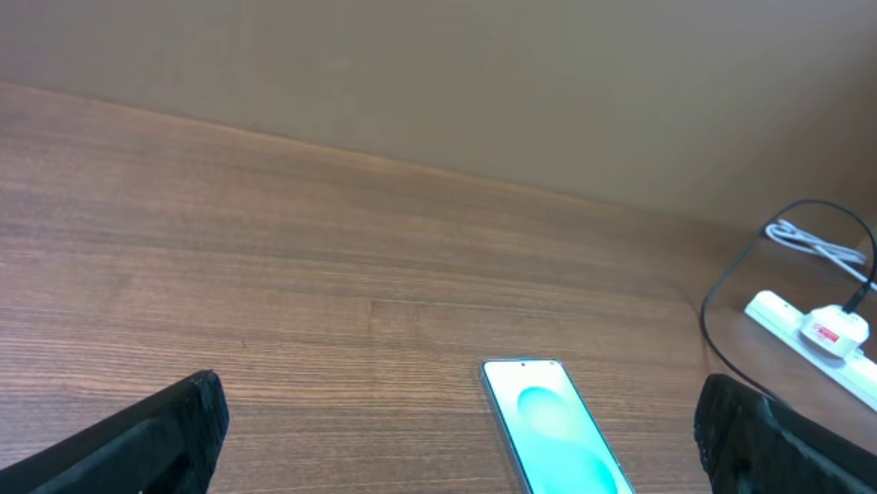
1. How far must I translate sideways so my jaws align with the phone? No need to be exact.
For the phone: 62 millimetres to the right.
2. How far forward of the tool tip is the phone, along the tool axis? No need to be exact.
The phone: 136 millimetres.
